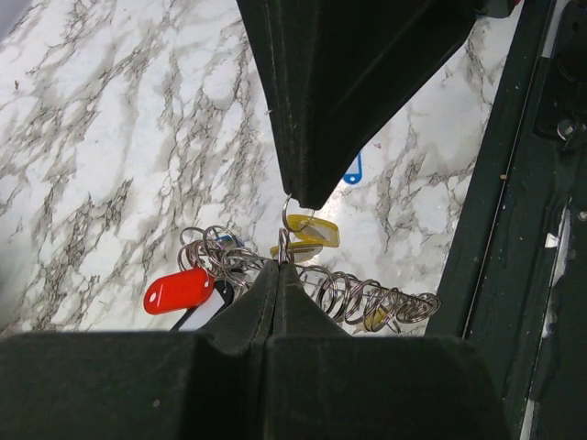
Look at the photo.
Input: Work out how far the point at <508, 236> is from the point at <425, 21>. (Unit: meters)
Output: Around 0.330 m.
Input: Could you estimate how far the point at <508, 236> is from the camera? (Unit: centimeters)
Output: The camera is 37.2 cm from the point at <508, 236>.
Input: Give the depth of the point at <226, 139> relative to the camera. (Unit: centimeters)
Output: Looks like 44.5 cm.
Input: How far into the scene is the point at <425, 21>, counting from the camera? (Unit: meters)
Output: About 0.108 m from the camera.
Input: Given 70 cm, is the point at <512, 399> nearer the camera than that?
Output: yes
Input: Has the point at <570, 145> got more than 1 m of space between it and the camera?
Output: no
